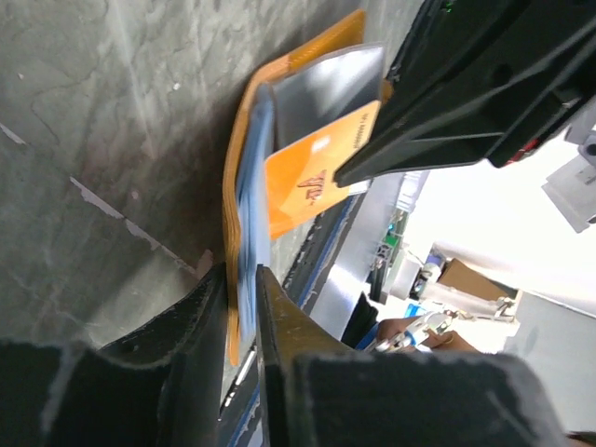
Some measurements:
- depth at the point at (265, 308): 0.10 m.
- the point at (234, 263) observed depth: 0.14 m.
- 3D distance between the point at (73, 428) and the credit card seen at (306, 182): 0.17 m.
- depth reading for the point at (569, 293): 2.29 m.
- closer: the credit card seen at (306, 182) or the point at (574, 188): The credit card seen at (306, 182).
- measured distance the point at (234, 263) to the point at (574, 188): 0.91 m.
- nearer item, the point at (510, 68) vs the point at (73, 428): The point at (73, 428).
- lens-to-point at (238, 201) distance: 0.14 m.
